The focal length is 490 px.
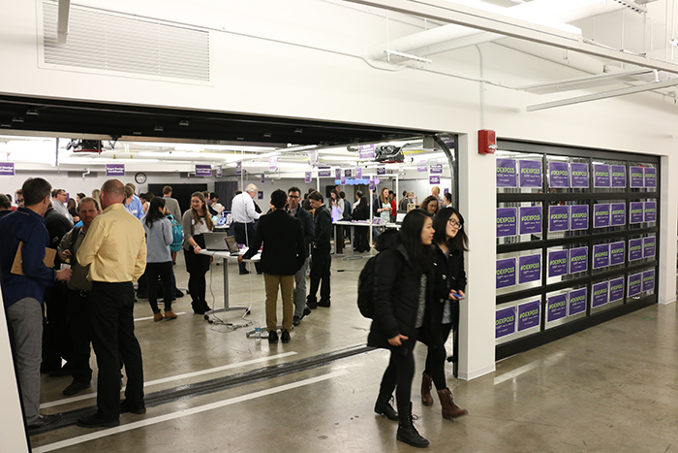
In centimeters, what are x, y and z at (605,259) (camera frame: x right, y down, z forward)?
(346, 43, 632)

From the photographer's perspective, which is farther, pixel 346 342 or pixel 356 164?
pixel 356 164

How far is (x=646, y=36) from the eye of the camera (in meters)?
5.29

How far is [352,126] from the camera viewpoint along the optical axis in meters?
3.90

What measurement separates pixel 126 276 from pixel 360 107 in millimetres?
2112

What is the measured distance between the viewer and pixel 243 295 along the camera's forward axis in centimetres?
806

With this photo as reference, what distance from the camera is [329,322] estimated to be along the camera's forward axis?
20.5 ft

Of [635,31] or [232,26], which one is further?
[635,31]

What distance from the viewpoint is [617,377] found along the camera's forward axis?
4.36 m

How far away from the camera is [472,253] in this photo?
14.4 ft

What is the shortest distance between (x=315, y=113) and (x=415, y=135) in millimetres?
1254

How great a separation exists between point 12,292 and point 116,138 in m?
1.53

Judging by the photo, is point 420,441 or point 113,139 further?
point 113,139

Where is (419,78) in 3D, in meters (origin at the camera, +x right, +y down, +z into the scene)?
(0.68, -1.24, 4.09)

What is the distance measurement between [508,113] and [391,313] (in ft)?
8.97

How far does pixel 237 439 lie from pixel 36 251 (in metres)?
1.85

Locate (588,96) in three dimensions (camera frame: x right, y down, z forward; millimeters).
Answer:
(2418, -1258, 4723)

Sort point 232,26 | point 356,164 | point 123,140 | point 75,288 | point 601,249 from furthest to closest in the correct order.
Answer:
point 356,164, point 601,249, point 123,140, point 75,288, point 232,26

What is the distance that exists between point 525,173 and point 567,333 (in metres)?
2.02

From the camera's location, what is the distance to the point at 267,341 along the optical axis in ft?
17.9

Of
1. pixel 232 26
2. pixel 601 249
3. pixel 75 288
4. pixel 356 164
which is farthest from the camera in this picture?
pixel 356 164

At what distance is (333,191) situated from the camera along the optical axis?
42.0 feet

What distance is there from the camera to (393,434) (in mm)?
3326
